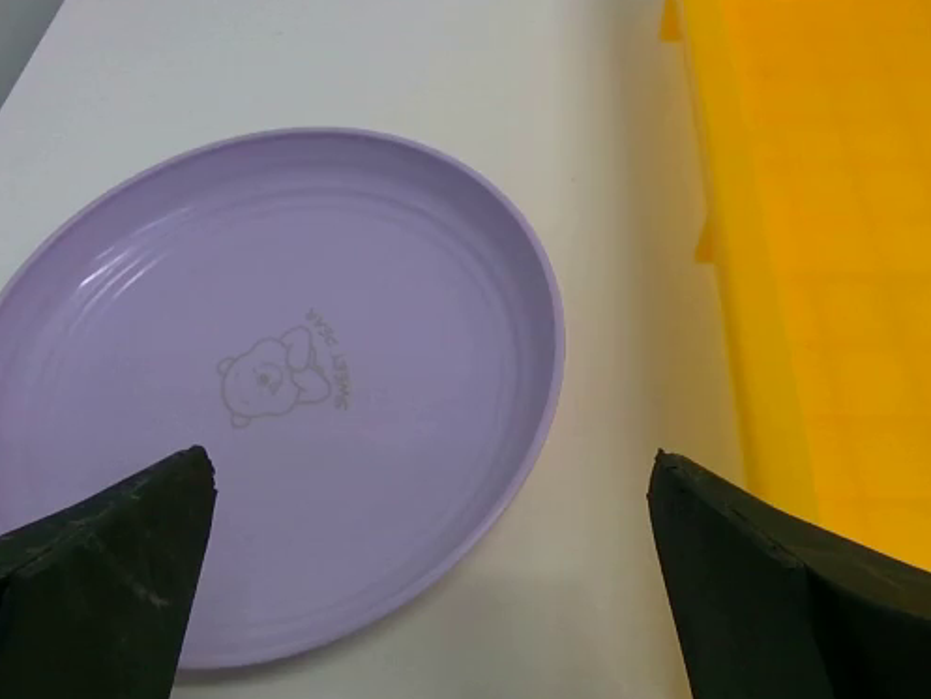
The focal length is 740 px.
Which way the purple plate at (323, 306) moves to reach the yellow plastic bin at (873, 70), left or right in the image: right.
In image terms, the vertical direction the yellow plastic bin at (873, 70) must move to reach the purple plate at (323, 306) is down.
